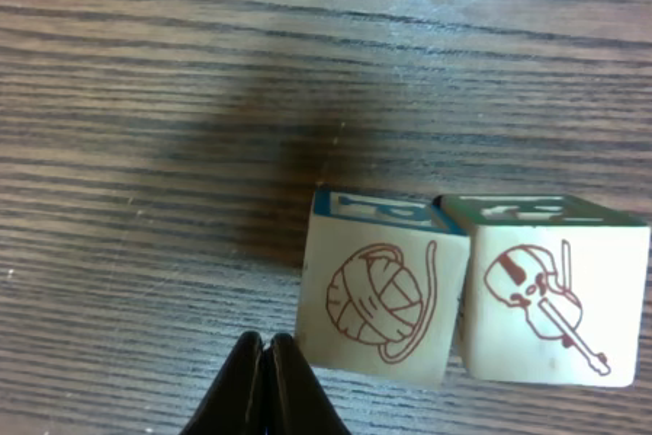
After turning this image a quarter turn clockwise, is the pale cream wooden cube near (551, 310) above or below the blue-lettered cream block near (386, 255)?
below
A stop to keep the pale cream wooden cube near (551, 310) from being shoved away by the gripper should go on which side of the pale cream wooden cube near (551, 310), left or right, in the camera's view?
right
